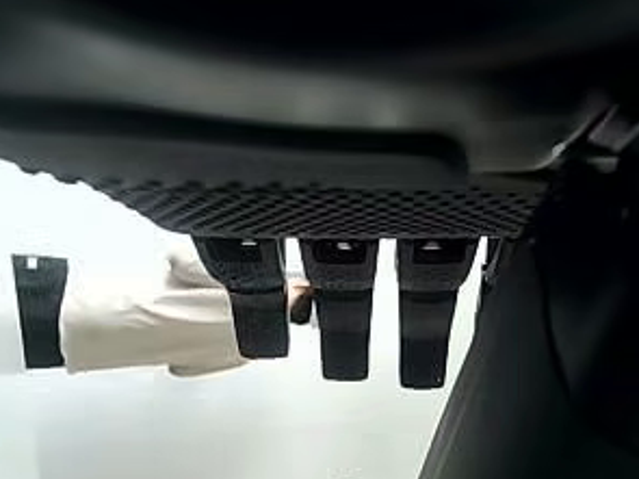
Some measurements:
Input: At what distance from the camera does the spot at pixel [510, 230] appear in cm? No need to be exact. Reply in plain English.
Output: Around 9 centimetres.
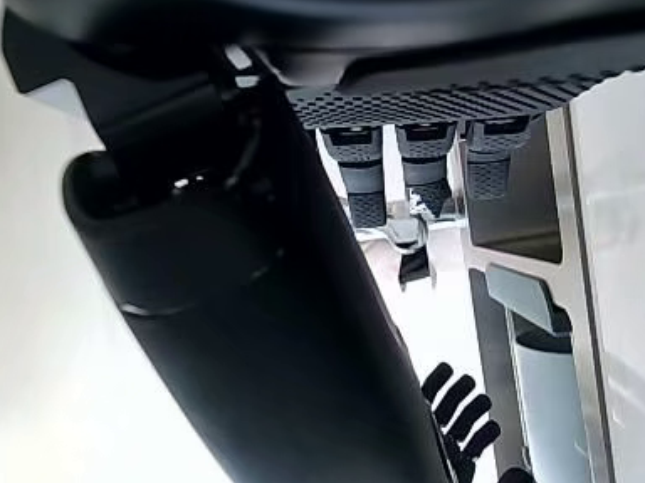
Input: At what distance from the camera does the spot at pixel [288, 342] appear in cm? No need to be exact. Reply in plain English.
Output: Around 6 centimetres.
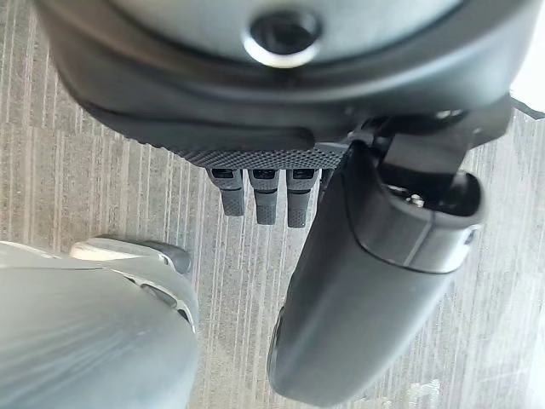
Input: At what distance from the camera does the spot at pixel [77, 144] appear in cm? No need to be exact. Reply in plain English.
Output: Around 50 centimetres.
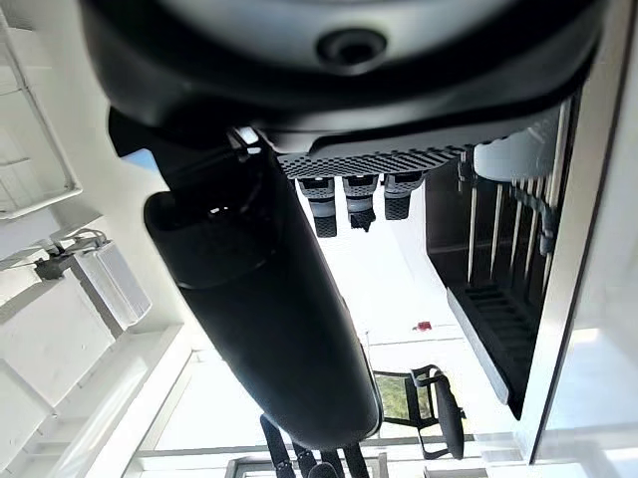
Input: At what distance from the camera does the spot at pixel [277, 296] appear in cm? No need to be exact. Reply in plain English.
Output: Around 6 centimetres.
